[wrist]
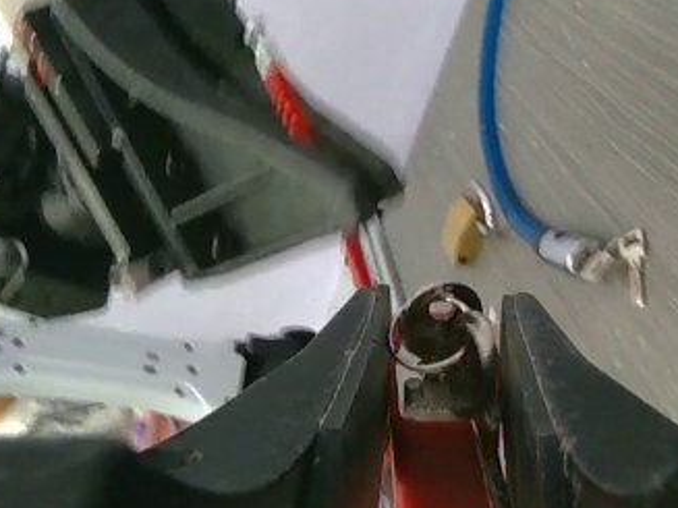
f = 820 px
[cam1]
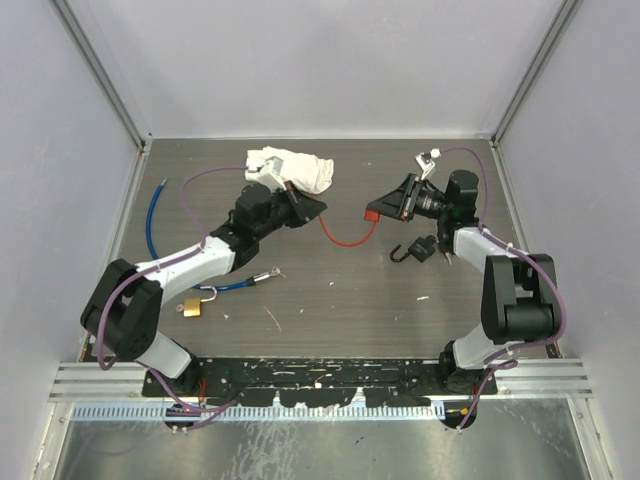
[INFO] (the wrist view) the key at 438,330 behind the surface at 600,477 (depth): 7 centimeters.
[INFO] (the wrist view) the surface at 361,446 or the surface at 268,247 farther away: The surface at 268,247.
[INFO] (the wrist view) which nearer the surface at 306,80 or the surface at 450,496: The surface at 450,496.
